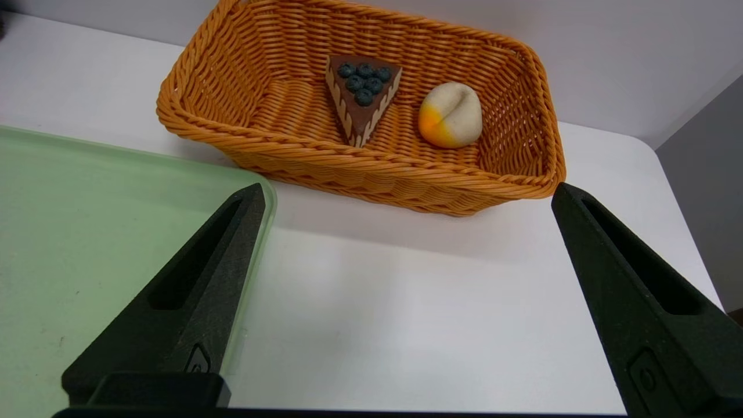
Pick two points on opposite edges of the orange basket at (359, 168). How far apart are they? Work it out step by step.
True size ≈ 29.7 cm
Opposite edges: (175, 62), (561, 144)
Size in pixels = √((561 − 175)² + (144 − 62)²) = 395 px
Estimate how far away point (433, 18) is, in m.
0.363
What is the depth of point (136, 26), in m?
0.403
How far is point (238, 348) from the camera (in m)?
0.256
